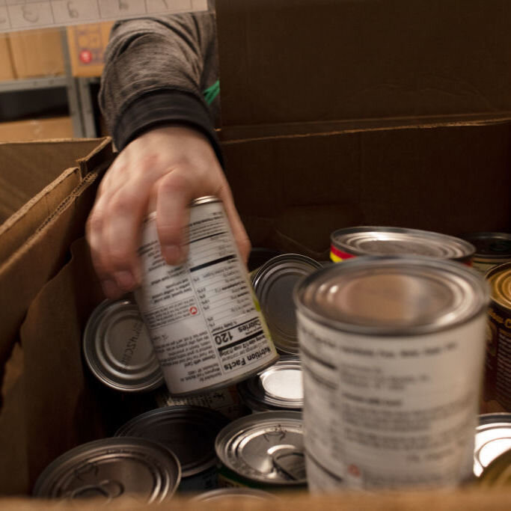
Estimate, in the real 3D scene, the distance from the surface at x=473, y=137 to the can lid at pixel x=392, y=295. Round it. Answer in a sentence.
The segment joining the surface at x=473, y=137 and the can lid at pixel x=392, y=295 has a length of 11 in.

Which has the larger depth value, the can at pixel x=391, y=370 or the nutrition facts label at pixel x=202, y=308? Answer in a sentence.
Comparing how far the can at pixel x=391, y=370 and the nutrition facts label at pixel x=202, y=308 are from the camera, the farther is the nutrition facts label.

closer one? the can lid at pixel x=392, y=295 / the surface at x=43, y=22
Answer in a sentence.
Looking at the can lid at pixel x=392, y=295 and the surface at x=43, y=22, what sits nearer the lens is the can lid at pixel x=392, y=295.

